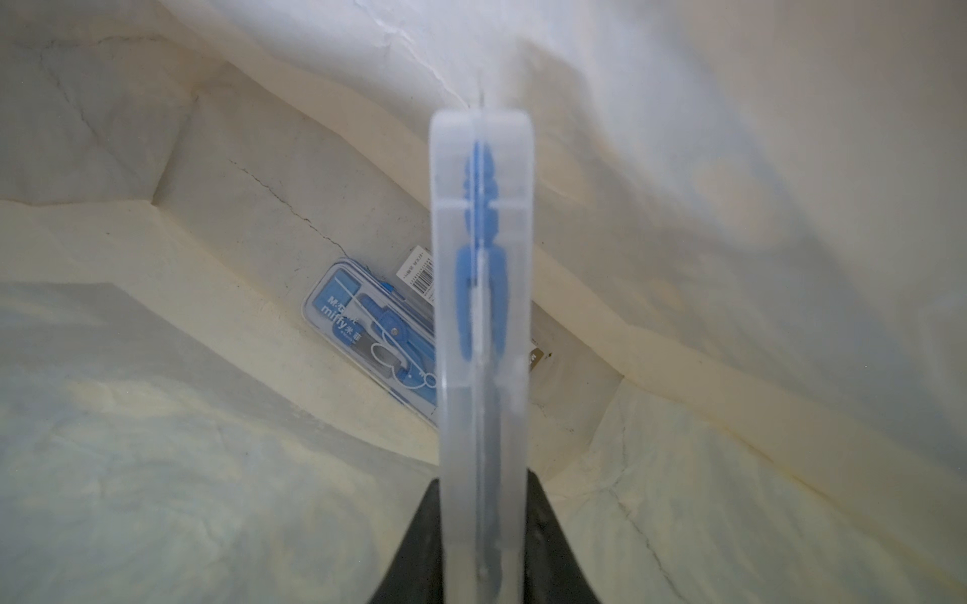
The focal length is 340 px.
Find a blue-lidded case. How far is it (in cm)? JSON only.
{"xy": [366, 324], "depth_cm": 22.7}
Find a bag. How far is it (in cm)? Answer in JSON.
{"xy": [156, 470], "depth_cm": 9.6}
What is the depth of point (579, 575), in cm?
6.1
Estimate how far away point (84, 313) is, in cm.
14.3
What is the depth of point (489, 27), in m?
0.086
